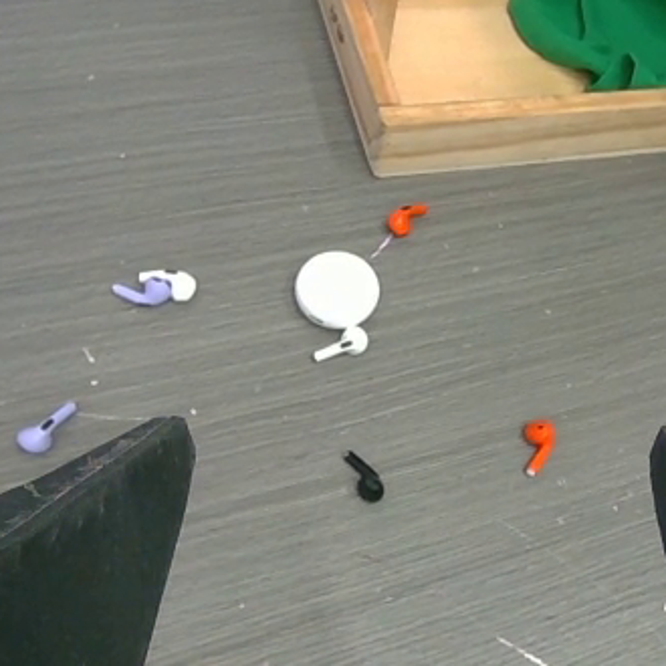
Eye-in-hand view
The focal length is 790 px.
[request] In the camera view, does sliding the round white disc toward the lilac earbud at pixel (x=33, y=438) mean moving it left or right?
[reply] left
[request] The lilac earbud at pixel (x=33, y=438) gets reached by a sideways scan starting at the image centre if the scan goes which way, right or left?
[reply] left
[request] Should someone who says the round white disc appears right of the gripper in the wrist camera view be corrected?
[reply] yes
